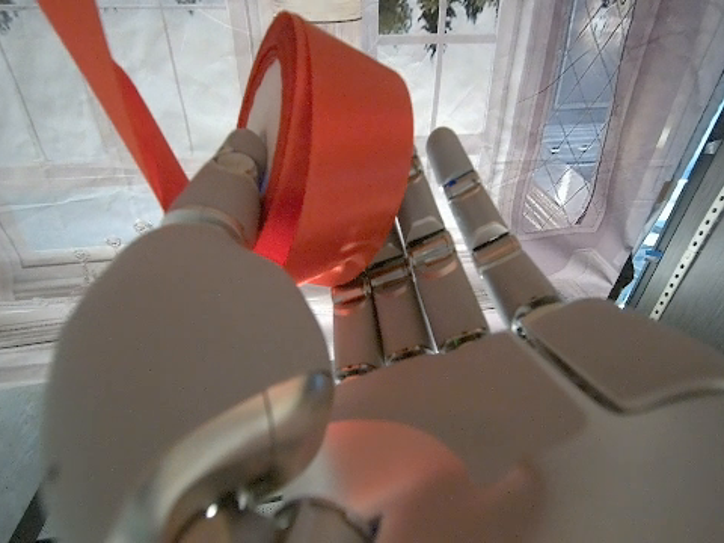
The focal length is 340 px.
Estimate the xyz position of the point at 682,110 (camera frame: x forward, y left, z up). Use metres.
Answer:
(0.584, -0.523, 0.241)

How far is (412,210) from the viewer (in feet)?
0.411

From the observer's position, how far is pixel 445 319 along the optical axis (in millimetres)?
104

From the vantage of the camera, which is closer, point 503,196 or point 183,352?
point 183,352

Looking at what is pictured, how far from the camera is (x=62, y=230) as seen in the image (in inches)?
19.05

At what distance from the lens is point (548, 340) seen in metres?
0.072

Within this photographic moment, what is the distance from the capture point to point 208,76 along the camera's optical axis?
433 mm

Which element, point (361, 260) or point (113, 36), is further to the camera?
point (113, 36)

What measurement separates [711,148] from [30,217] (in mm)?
2166

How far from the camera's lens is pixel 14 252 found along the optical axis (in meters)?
0.486

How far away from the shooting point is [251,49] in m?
0.430

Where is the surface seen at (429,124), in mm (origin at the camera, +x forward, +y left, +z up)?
(510, -98, 201)

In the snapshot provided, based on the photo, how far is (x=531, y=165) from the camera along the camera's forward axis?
0.571 meters

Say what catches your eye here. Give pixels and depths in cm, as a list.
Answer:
- roll [323, 142]: 9.0 cm

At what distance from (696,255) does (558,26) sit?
153.9cm

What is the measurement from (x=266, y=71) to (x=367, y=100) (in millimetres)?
45

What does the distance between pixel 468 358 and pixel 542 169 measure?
0.599m

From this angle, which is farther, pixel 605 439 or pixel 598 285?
pixel 598 285
